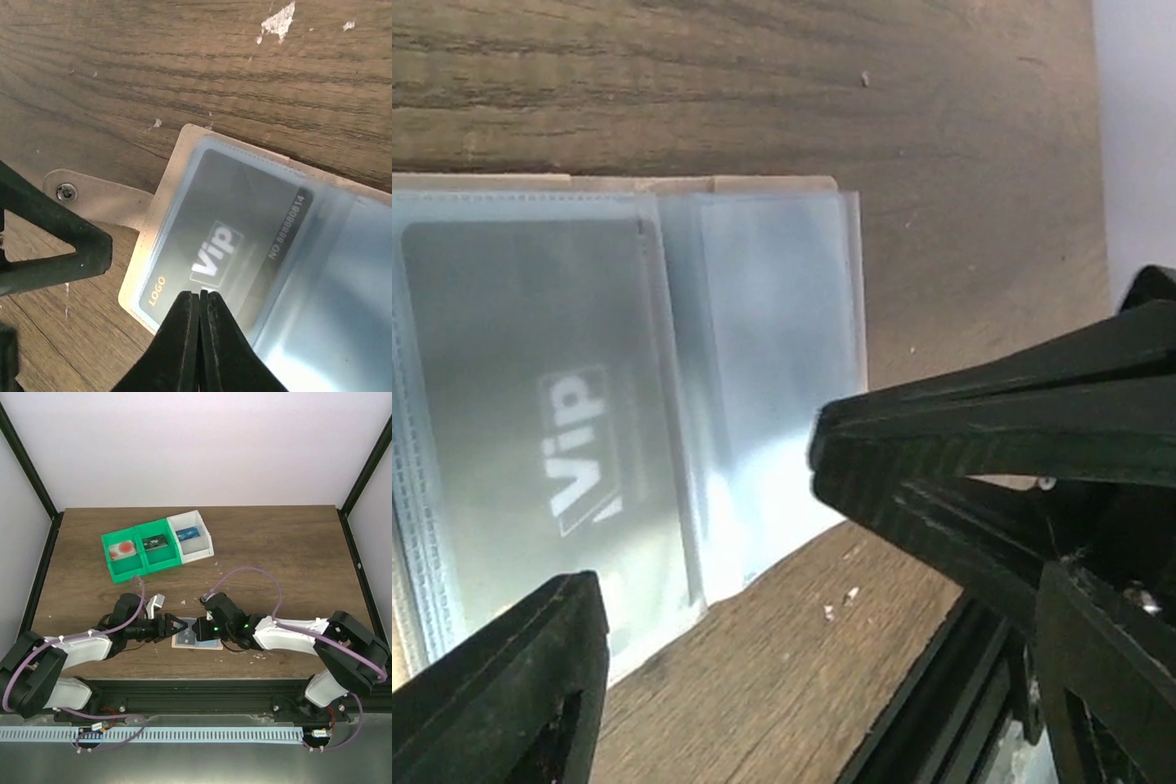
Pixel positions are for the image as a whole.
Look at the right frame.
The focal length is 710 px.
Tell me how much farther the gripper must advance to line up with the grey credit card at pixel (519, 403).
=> 4.0 centimetres
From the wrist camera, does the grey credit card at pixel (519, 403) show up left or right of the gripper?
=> left
